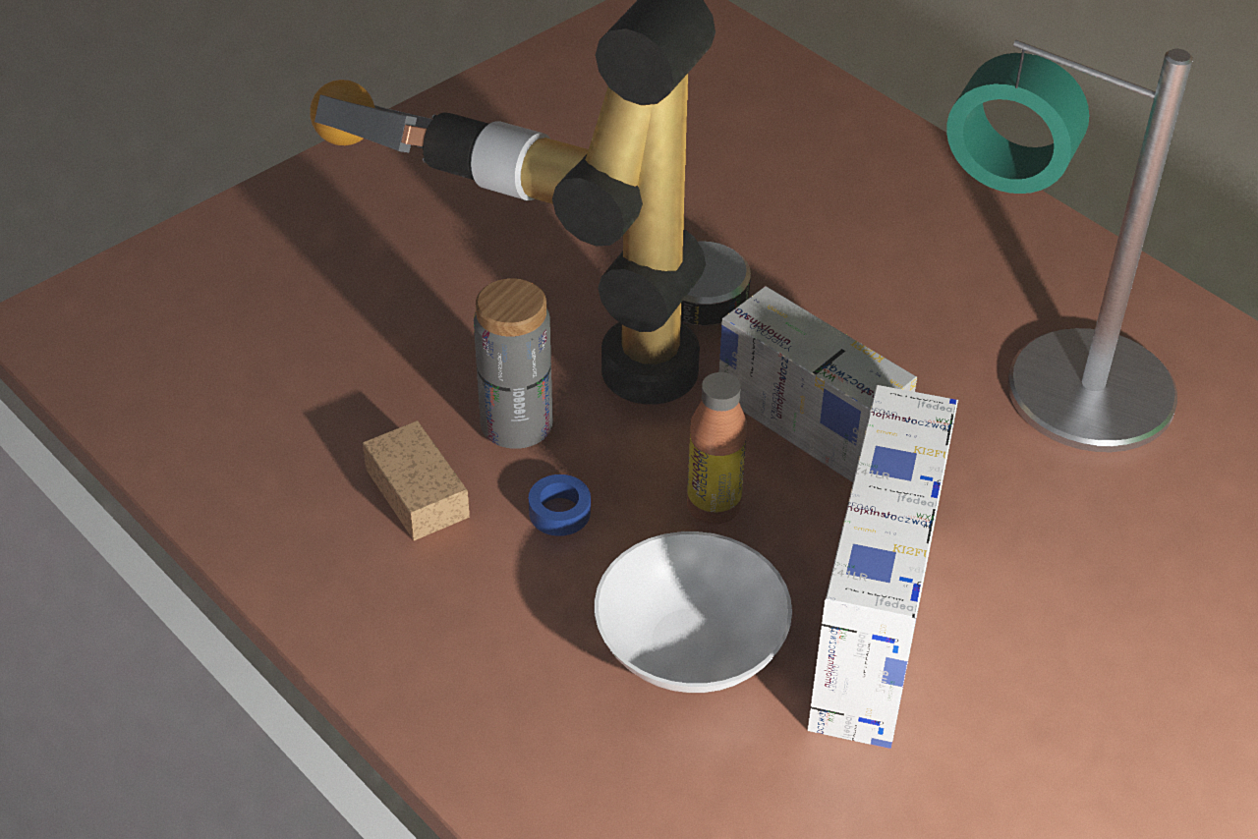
Report the depth value at the spot at pixel (954, 491).
(A) 158 cm (B) 53 cm (C) 92 cm (D) 273 cm
Answer: (A) 158 cm
Report the depth value at the spot at pixel (1073, 333).
(A) 170 cm (B) 97 cm
Answer: (A) 170 cm
Report the depth value at the box at pixel (881, 567).
(A) 132 cm (B) 14 cm (C) 62 cm (D) 29 cm
Answer: (A) 132 cm
Report the depth value at the bottle at pixel (716, 451).
(A) 380 cm (B) 94 cm (C) 238 cm (D) 149 cm
Answer: (D) 149 cm
Report the depth value at the bowl at pixel (693, 611).
(A) 149 cm (B) 293 cm
Answer: (A) 149 cm
Report the depth value at the spot at pixel (704, 575).
(A) 302 cm (B) 74 cm (C) 150 cm (D) 37 cm
Answer: (C) 150 cm
Guess how far the spot at pixel (54, 386) is from the lens.
(A) 166 cm (B) 276 cm (C) 100 cm
Answer: (A) 166 cm
